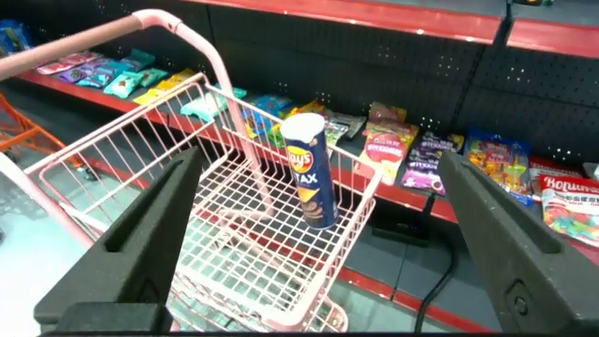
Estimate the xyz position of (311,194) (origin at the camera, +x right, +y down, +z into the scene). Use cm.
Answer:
(1.5, 3.4, 49.4)

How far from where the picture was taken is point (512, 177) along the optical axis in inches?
29.22

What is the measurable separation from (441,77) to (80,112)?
6.484 feet

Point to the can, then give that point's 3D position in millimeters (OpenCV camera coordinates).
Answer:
(311,183), at (15, 16, 479)

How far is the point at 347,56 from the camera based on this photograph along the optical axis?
90.2cm

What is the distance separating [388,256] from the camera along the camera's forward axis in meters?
1.062

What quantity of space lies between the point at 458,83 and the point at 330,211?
56.6 cm

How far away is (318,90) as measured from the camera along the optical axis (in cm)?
101.8

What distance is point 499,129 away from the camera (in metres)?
0.852

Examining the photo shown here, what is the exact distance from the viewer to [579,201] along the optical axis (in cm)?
67.4

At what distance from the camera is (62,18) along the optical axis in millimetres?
1359

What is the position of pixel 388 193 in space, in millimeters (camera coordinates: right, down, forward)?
(219, 51, 765)

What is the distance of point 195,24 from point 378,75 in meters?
0.670

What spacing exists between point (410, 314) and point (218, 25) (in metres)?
1.168

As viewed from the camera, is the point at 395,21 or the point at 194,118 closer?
the point at 395,21

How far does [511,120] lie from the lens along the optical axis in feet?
2.708

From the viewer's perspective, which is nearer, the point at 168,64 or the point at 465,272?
the point at 465,272

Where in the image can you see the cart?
(201, 47)

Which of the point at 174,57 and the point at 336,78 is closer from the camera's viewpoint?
the point at 336,78
